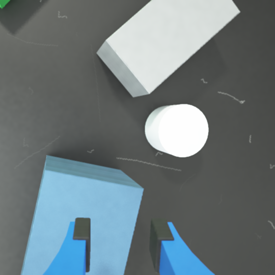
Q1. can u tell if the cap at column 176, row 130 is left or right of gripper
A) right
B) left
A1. A

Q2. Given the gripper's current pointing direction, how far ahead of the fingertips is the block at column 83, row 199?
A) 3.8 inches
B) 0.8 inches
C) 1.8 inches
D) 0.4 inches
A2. C

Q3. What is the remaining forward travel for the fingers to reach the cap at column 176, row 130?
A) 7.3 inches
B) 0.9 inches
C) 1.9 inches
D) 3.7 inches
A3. D

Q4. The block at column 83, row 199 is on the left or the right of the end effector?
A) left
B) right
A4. A

